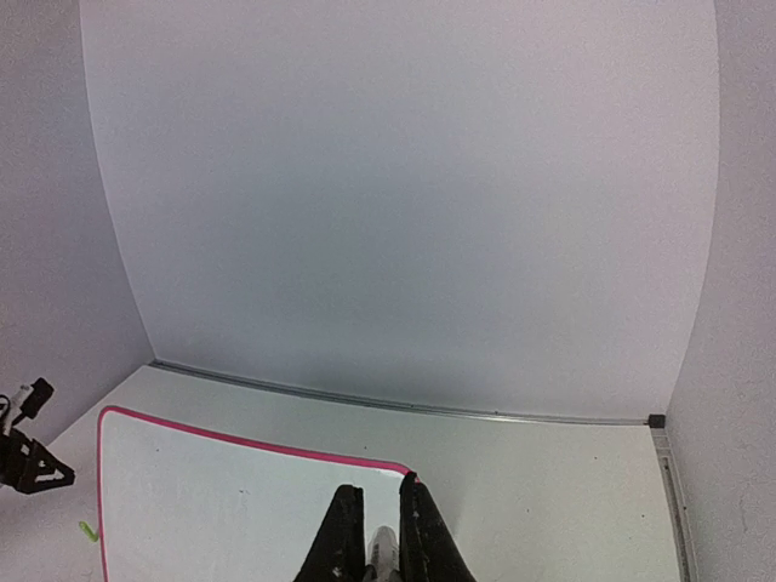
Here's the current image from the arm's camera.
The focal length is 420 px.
Question: Tell me the gap between the fingertips and the whiteboard at x=206, y=506.
Answer: 0.305 meters

